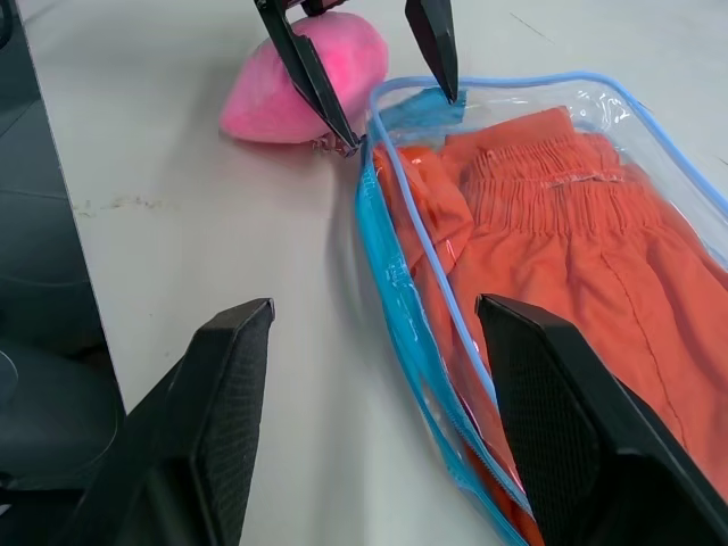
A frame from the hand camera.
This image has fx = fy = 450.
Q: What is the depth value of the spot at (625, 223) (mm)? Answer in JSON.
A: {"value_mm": 241}
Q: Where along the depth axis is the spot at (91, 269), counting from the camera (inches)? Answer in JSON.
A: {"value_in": 9}
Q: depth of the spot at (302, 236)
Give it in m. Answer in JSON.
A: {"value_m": 0.24}
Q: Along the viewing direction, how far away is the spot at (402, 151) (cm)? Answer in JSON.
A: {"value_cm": 24}
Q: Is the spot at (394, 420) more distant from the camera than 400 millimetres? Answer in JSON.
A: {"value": false}
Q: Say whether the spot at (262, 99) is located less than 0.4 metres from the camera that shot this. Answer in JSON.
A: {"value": true}
